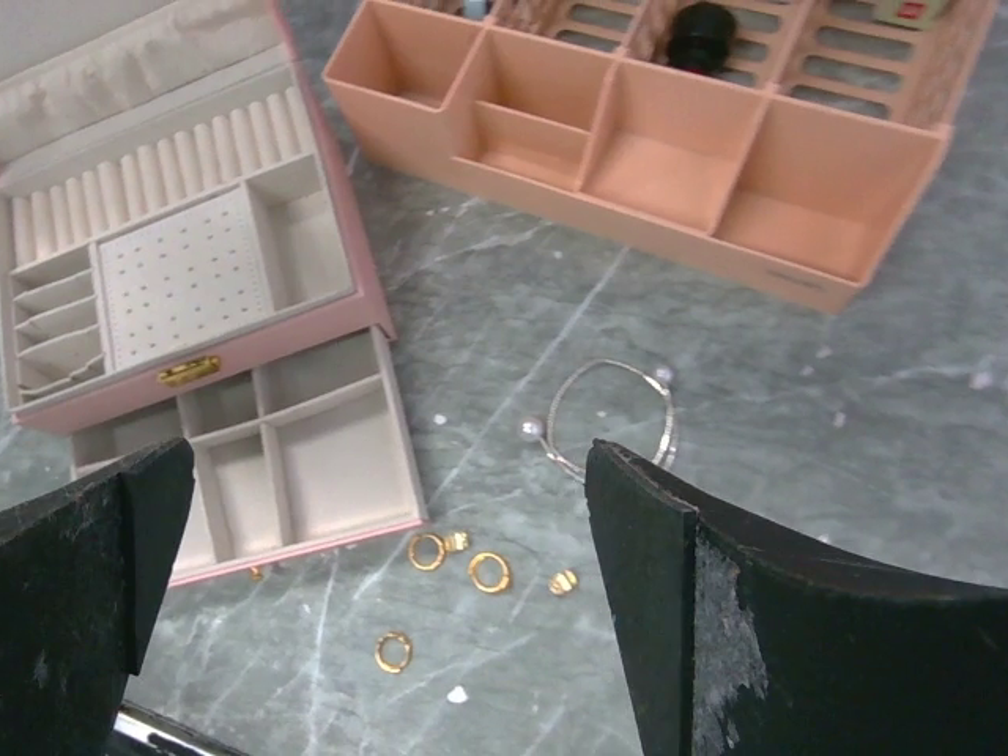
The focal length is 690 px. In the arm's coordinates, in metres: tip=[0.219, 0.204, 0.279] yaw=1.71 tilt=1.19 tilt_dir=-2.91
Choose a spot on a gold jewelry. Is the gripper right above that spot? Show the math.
Gold jewelry: at (490, 572)
Spot straight below the gripper: (508, 544)
Offset right in the picture ≈ -0.011 m
Offset up in the picture ≈ -0.016 m
Picture right, in the arm's axes = (cos(yaw), sin(yaw)) = (cos(1.71), sin(1.71)) = (-0.139, 0.990)
Picture up, in the arm's axes = (-sin(yaw), cos(yaw)) = (-0.990, -0.139)
Move = offset right × picture right + offset up × picture up = -0.011 × (-0.139, 0.990) + (-0.016) × (-0.990, -0.139) = (0.017, -0.009) m
Target = tip + move = (0.219, 0.204) + (0.017, -0.009) = (0.236, 0.195) m
Distance to move = √(0.017² + (-0.009)²) = 0.019 m
Lined up (within 0.02 m)? 0.019 < 0.02, so yes
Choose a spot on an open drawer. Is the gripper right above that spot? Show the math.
Open drawer: at (331, 457)
Spot straight below the gripper: (508, 544)
Offset right in the picture ≈ -0.108 m
Offset up in the picture ≈ 0.056 m
Picture right, in the arm's axes = (cos(yaw), sin(yaw)) = (cos(1.71), sin(1.71)) = (-0.139, 0.990)
Picture up, in the arm's axes = (-sin(yaw), cos(yaw)) = (-0.990, -0.139)
Move = offset right × picture right + offset up × picture up = -0.108 × (-0.139, 0.990) + 0.056 × (-0.990, -0.139) = (-0.040, -0.115) m
Target = tip + move = (0.219, 0.204) + (-0.040, -0.115) = (0.179, 0.089) m
Distance to move = √((-0.040)² + (-0.115)²) = 0.122 m
Lined up (within 0.02 m)? 0.122 ≥ 0.02, so no
